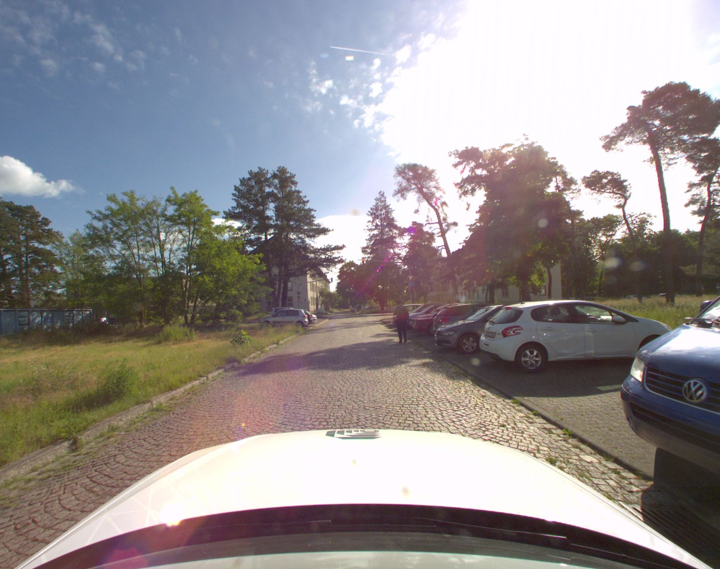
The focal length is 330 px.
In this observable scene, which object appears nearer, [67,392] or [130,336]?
[67,392]

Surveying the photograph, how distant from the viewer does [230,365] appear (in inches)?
349

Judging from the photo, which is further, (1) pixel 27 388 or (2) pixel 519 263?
(2) pixel 519 263

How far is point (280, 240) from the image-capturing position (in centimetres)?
4104

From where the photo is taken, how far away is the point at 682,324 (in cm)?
324

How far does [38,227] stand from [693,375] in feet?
237

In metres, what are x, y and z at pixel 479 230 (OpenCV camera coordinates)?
(9.86, -4.35, 27.90)

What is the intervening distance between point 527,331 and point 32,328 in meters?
22.6

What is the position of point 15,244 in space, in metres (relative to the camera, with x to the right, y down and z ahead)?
(-53.09, -6.09, 48.96)

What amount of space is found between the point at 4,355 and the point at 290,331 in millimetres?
11450

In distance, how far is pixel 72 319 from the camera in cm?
2064

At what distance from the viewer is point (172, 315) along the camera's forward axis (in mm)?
22956

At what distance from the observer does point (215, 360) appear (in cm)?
880

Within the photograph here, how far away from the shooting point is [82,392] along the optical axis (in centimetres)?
549

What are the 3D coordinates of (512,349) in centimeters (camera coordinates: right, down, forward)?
(324, 138, 708)

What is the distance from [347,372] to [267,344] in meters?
6.68

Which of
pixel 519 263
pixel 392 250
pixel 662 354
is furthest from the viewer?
pixel 392 250

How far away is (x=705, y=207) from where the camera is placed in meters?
46.7

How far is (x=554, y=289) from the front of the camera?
7441cm

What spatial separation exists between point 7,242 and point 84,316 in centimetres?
5091

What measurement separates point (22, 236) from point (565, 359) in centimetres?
6783

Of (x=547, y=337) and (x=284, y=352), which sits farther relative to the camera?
(x=284, y=352)

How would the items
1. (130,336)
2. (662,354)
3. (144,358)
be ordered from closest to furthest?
(662,354) < (144,358) < (130,336)
